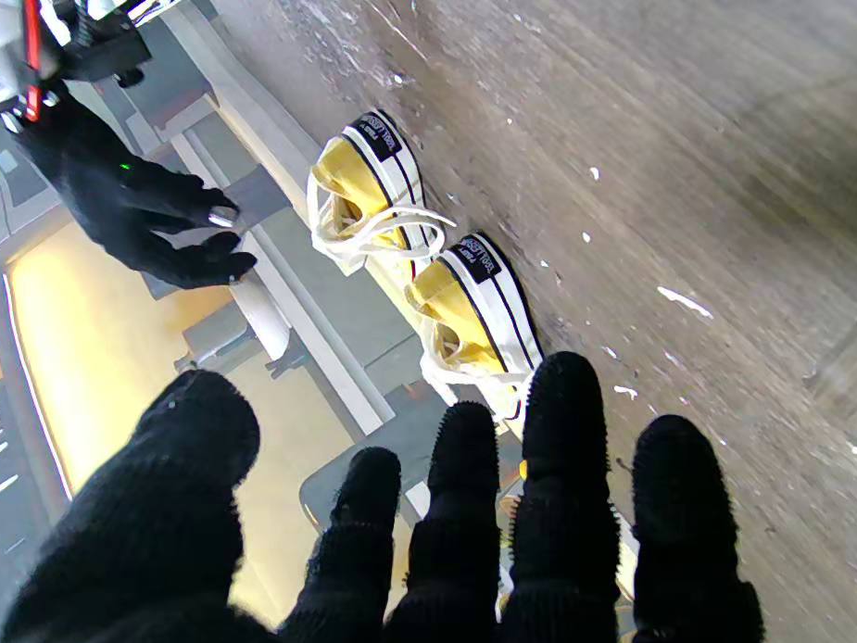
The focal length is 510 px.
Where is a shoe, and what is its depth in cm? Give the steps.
Position in the image: (479, 336)
Endpoints: (424, 350), (529, 314)
Size in the image = sqrt((529 - 424)^2 + (350 - 314)^2) = 111 px
Actual size ≈ 8.1 cm
Depth = focal length * actual size / size in the image = 510 * 8.1 / 111 = 37.2 cm
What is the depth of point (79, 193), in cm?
30.9
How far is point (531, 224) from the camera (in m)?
0.269
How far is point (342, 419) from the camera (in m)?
0.625
